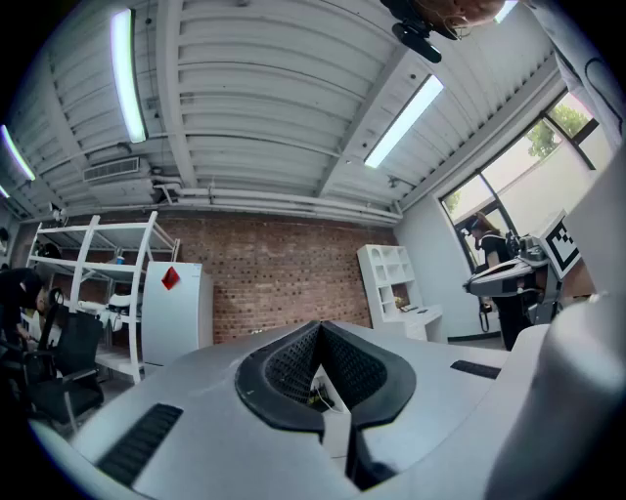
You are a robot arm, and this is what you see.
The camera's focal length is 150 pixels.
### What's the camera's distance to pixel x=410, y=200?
About 2.690 m.

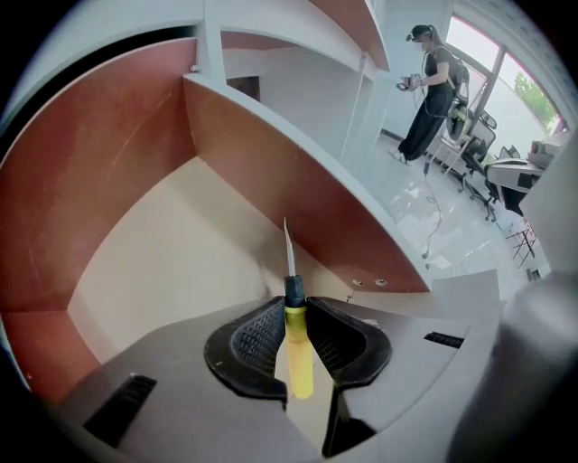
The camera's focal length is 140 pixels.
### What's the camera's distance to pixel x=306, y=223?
About 0.116 m.

